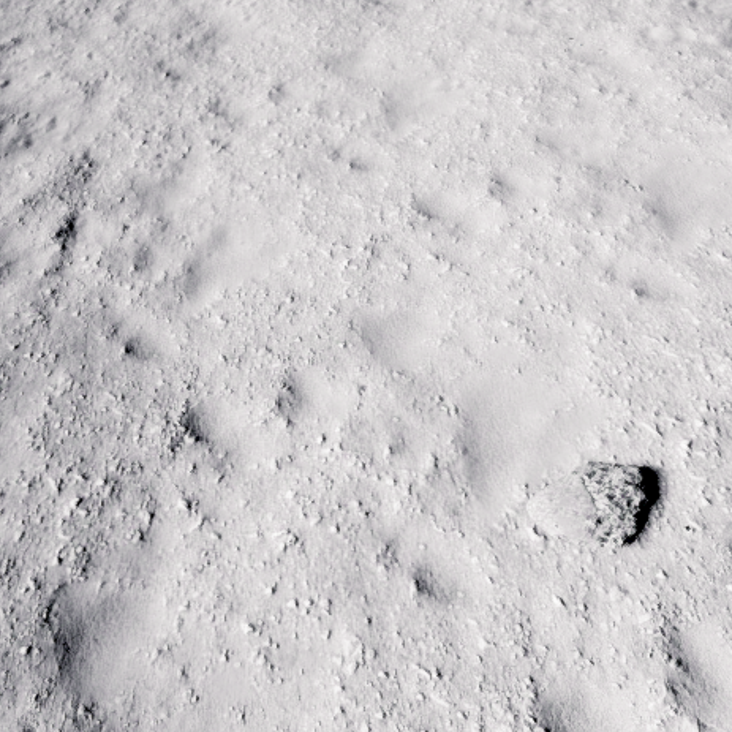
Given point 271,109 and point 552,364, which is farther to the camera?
point 271,109

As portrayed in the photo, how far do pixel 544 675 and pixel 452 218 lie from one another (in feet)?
17.2

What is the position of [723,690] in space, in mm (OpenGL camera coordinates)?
(2726, -2495, -3981)

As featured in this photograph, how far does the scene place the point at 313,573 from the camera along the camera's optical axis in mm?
4485

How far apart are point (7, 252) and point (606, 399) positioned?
757cm

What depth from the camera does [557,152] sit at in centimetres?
746

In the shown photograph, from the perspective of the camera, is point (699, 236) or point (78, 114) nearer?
point (699, 236)

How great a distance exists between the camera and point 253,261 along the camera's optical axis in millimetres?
6631

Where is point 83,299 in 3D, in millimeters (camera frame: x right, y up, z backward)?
(-3591, 833, -6208)

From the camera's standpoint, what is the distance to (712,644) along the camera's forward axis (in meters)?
4.15

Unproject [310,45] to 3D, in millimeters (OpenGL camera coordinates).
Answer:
(-1032, 5780, -9316)

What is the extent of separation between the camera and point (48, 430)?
5.14 metres

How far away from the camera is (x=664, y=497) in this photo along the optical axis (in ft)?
15.7

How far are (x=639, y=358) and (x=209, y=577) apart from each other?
4.90 m

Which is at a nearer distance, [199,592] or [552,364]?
[199,592]

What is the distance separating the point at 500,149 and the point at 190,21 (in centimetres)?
683

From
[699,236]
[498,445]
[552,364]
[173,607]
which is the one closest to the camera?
[173,607]

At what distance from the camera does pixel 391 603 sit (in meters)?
4.35

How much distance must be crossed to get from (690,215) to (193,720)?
767 centimetres

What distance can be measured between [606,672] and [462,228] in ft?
16.6

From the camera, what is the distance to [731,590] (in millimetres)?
4355

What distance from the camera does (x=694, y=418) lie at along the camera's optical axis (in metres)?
5.20

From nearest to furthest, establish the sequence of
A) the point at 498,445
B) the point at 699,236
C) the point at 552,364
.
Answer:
the point at 498,445 < the point at 552,364 < the point at 699,236
